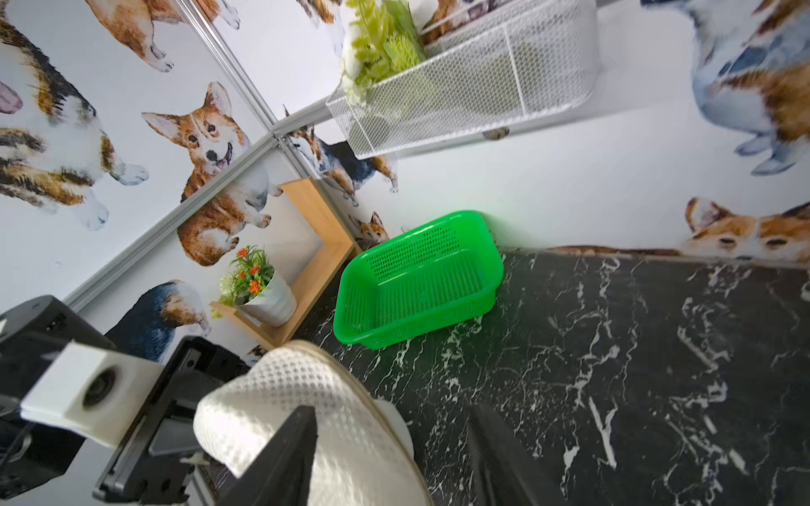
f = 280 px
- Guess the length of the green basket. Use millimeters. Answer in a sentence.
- Based on the photo, the length of the green basket is estimated at 383 mm.
